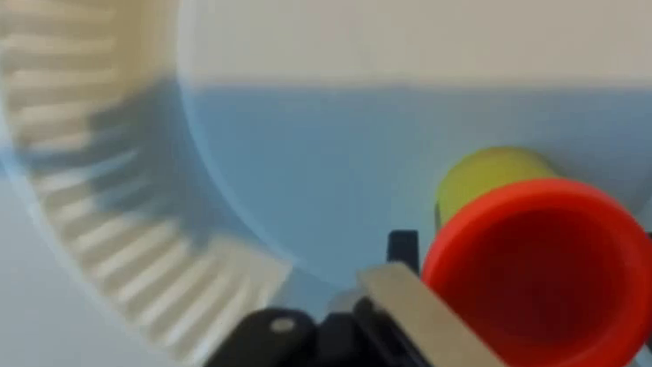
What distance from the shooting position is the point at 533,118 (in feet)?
0.56

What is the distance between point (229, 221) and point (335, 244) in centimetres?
3.1

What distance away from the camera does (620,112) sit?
0.17 m

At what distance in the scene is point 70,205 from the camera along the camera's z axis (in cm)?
18.2

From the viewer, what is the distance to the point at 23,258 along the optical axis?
0.21 m

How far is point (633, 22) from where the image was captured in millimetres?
159

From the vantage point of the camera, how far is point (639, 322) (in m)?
0.13

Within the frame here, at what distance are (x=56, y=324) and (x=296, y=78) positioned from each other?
0.11 meters

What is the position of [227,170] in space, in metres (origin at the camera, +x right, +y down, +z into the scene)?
(-0.027, -0.004, 0.188)

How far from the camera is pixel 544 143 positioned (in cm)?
17.4

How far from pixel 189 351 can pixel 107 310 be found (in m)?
0.03

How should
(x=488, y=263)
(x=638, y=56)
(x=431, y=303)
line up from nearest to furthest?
(x=431, y=303) < (x=488, y=263) < (x=638, y=56)

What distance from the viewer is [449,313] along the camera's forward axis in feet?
0.34

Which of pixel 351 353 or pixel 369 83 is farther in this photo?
pixel 369 83

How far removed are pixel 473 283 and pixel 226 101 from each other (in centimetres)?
8.5

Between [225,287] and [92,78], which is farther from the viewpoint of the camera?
[225,287]

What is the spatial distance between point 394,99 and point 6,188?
11.5 cm

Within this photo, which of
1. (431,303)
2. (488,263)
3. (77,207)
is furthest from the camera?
(77,207)

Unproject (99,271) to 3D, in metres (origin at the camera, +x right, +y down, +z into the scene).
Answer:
(-0.061, 0.024, 0.187)

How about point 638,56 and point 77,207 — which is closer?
point 638,56

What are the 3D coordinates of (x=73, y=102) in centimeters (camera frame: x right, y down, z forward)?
(-6.4, -2.1, 17.5)

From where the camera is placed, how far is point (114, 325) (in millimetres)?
216

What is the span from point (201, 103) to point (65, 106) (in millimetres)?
33
